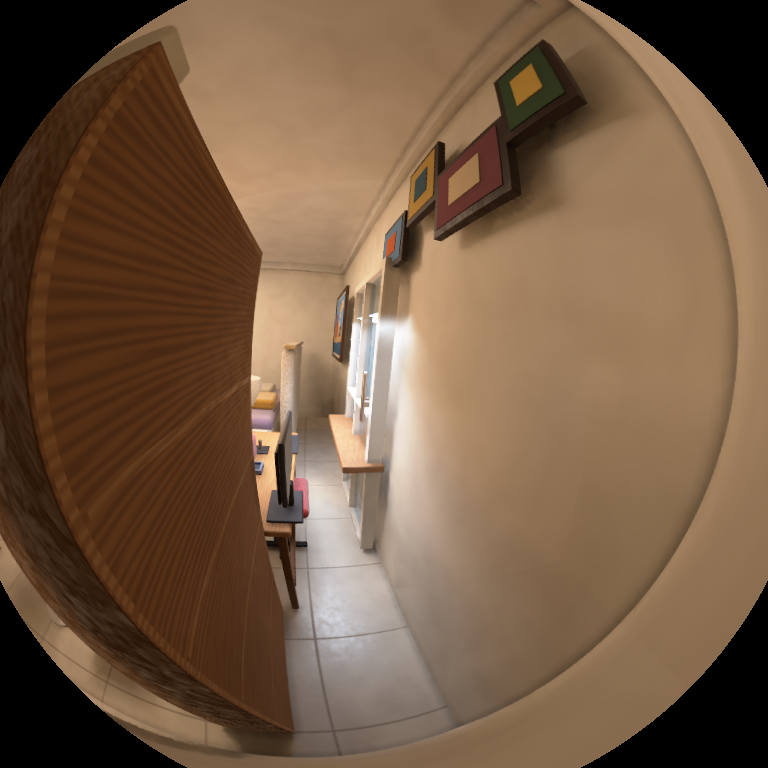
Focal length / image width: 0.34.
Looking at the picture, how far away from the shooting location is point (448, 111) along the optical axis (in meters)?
0.77

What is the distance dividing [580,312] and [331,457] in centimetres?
338.8

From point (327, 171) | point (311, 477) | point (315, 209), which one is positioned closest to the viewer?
point (327, 171)

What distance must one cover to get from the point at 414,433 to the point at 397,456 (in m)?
0.29

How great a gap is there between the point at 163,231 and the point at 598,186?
78.2 centimetres

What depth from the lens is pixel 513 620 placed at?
451mm

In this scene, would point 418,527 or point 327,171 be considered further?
point 327,171

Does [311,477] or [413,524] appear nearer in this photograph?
[413,524]

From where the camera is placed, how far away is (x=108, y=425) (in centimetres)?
14.9

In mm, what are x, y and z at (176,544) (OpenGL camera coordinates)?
(-309, -239, -246)

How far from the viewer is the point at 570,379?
45.7 centimetres

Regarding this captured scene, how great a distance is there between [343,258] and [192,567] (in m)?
4.54

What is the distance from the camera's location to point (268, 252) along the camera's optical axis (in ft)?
12.13

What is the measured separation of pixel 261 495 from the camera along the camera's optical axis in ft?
3.97

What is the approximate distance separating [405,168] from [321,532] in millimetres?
2891

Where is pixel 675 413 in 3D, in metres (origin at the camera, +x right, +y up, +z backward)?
(0.465, -0.047, -0.222)

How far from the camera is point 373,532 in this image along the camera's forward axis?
5.612ft

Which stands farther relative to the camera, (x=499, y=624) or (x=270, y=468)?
(x=270, y=468)

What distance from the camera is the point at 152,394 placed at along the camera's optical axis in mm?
239

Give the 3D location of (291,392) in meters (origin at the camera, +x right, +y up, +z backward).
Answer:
(-0.970, -0.089, -2.611)

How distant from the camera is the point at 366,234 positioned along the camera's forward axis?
268.8 centimetres

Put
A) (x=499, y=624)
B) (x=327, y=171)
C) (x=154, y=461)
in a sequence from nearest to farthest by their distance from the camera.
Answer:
(x=154, y=461)
(x=499, y=624)
(x=327, y=171)

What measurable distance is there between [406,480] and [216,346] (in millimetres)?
1132
